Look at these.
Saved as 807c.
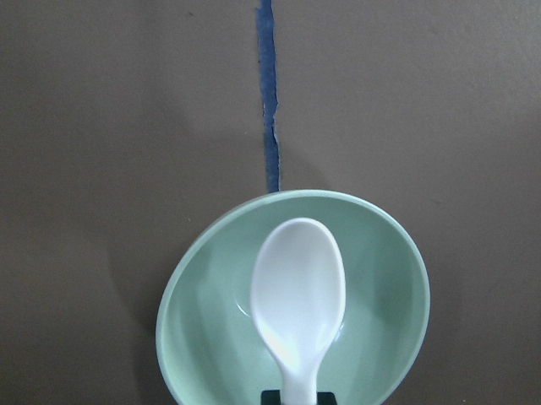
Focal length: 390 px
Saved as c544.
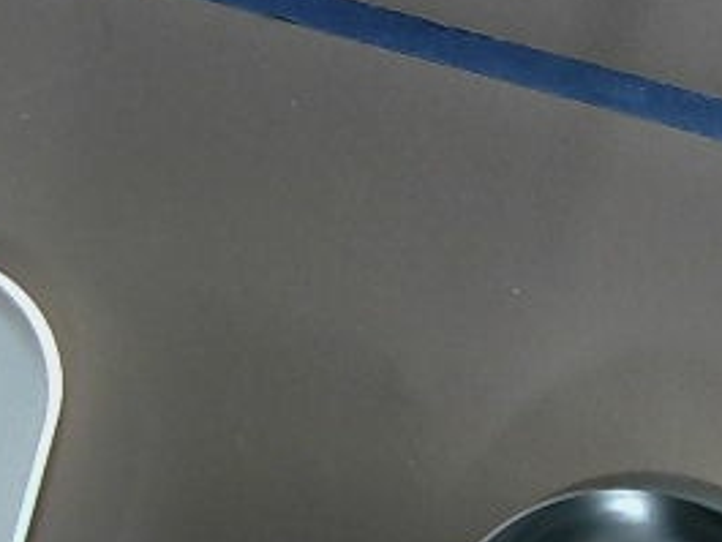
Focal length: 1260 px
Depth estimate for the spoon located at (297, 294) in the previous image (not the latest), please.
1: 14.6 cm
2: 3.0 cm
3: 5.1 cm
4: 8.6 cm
1
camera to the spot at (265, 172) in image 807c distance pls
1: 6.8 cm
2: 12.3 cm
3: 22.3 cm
3
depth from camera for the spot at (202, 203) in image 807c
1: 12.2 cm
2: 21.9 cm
2
